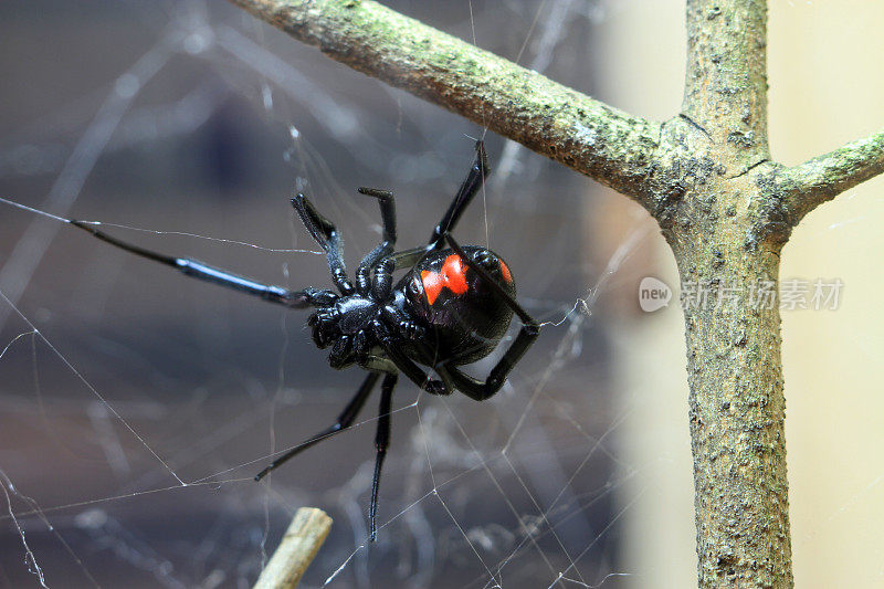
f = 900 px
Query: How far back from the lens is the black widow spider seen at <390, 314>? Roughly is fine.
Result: Around 3 inches.
